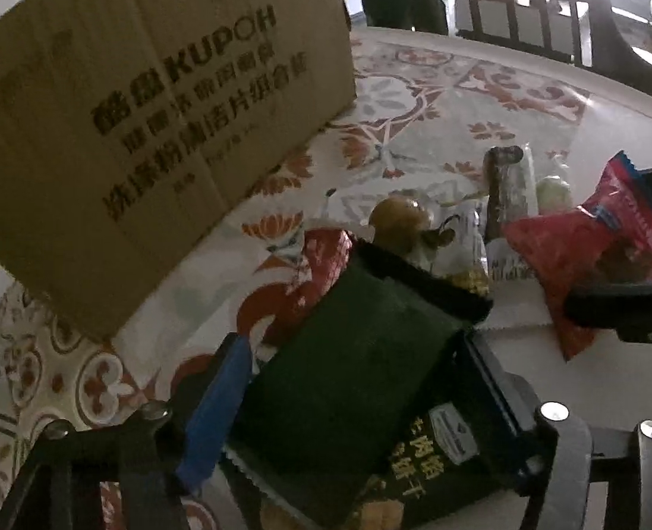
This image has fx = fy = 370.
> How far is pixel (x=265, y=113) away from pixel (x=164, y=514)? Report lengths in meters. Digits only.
0.18
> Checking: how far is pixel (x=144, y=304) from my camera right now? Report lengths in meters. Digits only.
0.17
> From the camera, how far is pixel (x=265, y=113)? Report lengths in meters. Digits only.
0.18
